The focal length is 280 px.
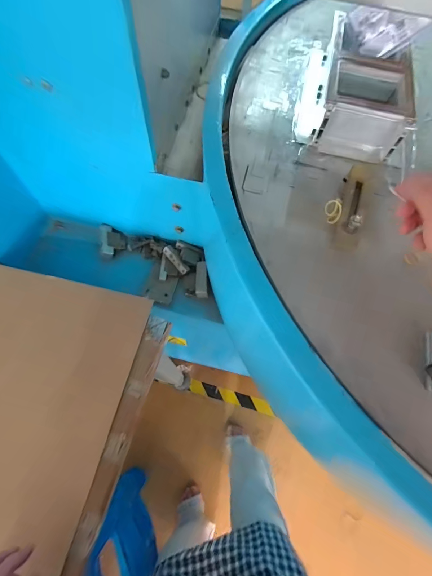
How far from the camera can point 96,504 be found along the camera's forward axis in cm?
36.1

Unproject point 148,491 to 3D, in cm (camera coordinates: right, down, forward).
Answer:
(-26.7, 80.2, 111.3)

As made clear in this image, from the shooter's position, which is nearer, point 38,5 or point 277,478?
point 38,5

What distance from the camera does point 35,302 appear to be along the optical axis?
1.353ft

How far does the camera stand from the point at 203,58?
20.78 inches

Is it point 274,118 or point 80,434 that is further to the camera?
point 80,434

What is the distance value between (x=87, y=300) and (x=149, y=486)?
966mm

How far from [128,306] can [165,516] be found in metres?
1.008

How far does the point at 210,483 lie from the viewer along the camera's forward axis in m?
1.031

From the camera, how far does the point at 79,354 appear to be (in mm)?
551

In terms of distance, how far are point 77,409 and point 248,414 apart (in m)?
0.711

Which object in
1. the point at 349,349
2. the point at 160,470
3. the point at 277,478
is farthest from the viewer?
the point at 160,470

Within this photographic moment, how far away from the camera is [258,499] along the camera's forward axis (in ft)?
2.475

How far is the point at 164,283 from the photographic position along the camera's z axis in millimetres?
546

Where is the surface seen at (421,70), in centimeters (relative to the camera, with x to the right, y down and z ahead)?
(36.5, -38.8, 50.2)

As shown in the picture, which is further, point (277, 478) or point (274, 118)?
point (277, 478)

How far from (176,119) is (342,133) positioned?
25.5cm

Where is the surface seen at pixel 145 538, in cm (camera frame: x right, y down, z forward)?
(-20.0, 70.8, 79.7)

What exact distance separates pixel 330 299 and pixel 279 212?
13.6cm

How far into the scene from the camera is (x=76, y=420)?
595 mm

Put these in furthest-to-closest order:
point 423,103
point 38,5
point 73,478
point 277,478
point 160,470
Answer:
point 160,470
point 277,478
point 73,478
point 423,103
point 38,5

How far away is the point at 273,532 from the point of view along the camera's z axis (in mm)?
558

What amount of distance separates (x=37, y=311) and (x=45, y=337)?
62mm
